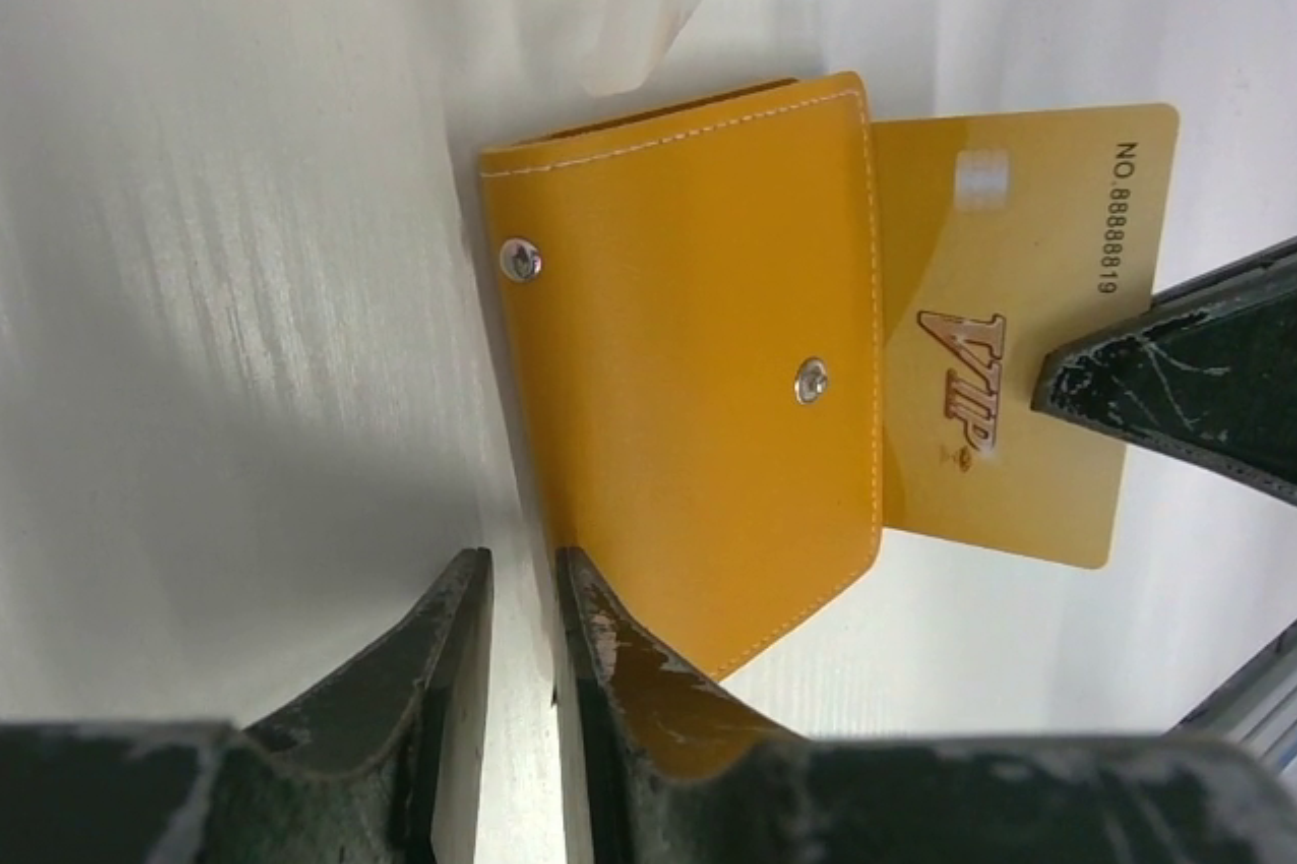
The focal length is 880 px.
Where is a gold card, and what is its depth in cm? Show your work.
Location: (1019, 194)
Opposite edges: (1025, 114), (1036, 555)
Apparent size = √((1036 - 1025)² + (555 - 114)²) = 441 px
Physical size ≈ 8.3 cm
Depth = focal length × physical size / apparent size = 880 × 8.3 / 441 = 16.6 cm
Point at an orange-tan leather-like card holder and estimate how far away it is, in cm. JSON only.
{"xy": [677, 218], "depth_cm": 13.7}
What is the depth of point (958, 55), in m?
0.19
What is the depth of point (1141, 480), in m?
0.29
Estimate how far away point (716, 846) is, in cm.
4.1
